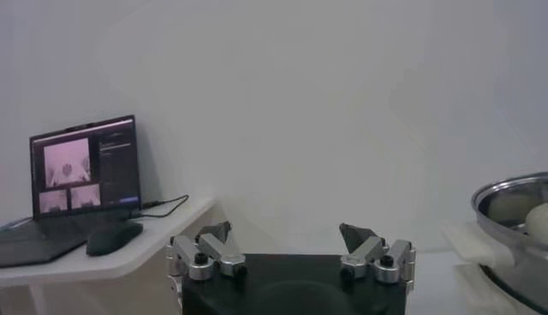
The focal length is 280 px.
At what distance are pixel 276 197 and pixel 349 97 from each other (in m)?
0.305

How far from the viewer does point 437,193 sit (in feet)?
2.124

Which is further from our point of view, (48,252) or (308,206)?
(308,206)

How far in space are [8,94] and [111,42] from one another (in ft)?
1.315

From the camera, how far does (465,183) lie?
0.633 m

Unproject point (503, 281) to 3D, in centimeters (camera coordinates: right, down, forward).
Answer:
(24.6, 12.7, 30.0)

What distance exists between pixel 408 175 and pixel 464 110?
0.597 feet

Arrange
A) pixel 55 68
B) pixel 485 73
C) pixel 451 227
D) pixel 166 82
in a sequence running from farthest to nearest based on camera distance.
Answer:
pixel 55 68, pixel 166 82, pixel 485 73, pixel 451 227

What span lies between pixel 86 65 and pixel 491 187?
995 mm

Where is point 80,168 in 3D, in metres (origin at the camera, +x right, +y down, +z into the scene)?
(-0.548, 0.017, 0.795)

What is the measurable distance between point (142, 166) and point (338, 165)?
0.543 m

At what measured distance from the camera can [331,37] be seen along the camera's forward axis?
0.659 meters

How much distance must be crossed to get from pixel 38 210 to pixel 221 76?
0.675 m

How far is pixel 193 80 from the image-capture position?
0.741m

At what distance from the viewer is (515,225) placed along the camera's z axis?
0.405 meters

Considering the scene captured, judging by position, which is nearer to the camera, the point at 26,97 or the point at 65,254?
the point at 65,254

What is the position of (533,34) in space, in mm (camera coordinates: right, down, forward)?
(534, -262, 578)

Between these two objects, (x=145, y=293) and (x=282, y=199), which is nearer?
(x=282, y=199)

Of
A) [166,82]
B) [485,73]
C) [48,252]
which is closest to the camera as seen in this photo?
[48,252]

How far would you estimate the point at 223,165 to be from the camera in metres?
0.749

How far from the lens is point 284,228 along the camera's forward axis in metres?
0.733

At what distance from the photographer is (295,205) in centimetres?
71.9

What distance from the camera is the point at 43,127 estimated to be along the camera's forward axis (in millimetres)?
858
